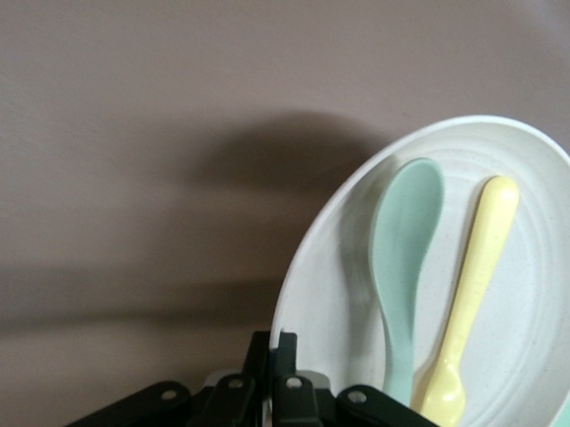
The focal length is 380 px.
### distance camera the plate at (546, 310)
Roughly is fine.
The depth is 9 in.

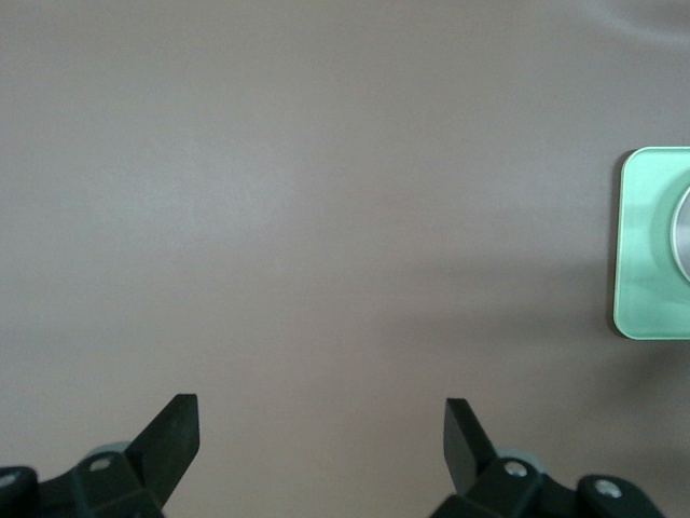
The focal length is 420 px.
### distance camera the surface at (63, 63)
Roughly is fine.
The depth is 22 in.

